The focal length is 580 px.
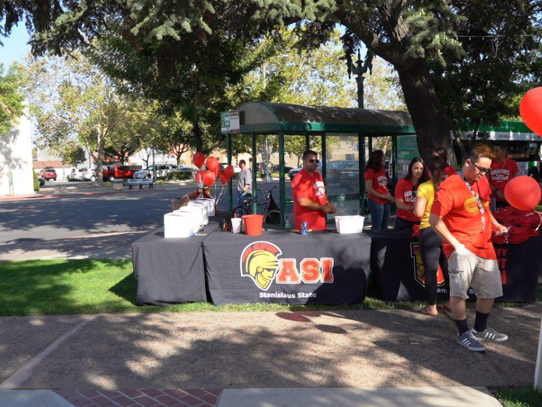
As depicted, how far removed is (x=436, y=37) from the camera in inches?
310

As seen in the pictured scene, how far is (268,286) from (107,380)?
2.49 metres

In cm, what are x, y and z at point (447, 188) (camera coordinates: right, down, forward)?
(149, -13, 493)

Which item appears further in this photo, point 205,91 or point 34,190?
point 34,190

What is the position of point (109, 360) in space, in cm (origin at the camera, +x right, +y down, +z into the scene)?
(-140, 137, 509)

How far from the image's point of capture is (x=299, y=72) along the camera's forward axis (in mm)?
37229

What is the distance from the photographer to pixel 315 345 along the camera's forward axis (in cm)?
537

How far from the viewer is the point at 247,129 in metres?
12.4

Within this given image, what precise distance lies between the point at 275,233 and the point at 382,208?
2484mm

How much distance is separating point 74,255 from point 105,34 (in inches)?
235

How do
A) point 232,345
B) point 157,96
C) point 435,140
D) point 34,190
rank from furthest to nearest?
point 34,190 → point 157,96 → point 435,140 → point 232,345

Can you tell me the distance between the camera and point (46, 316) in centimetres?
667

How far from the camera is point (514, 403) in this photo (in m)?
4.02

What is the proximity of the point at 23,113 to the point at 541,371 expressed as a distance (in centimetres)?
3444

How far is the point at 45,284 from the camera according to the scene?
322 inches

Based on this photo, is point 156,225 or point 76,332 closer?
point 76,332

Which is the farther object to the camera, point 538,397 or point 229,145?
point 229,145

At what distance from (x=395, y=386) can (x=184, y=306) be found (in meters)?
3.08

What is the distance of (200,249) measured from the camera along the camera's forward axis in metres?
6.77

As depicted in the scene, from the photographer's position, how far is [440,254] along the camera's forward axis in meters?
6.10

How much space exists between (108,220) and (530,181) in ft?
48.3

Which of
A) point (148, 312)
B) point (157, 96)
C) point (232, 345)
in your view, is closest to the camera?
point (232, 345)

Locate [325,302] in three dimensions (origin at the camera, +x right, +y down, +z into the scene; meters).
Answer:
(0.63, 1.14, 6.72)
